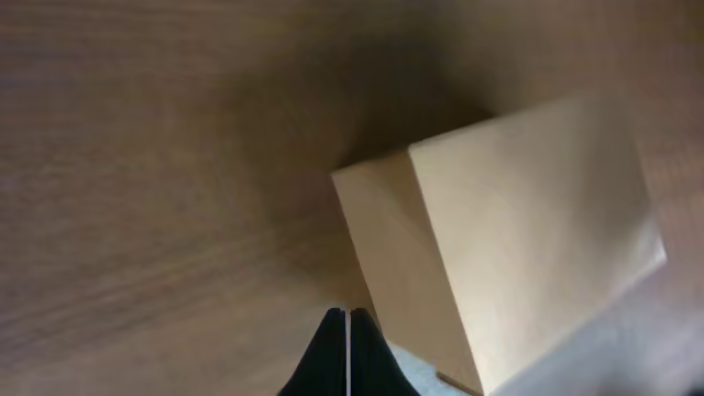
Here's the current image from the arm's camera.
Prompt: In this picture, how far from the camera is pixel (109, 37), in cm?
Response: The camera is 21.0 centimeters from pixel (109, 37).

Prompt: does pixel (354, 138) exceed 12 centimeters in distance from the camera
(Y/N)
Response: Y

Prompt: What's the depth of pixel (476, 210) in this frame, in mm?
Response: Its depth is about 187 millimeters.

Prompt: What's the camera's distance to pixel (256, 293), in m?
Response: Roughly 0.236 meters from the viewpoint.

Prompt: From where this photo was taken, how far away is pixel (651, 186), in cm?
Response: Estimated at 45.5 centimeters.

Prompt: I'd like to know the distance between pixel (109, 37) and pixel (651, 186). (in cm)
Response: They're about 58.9 centimeters apart.

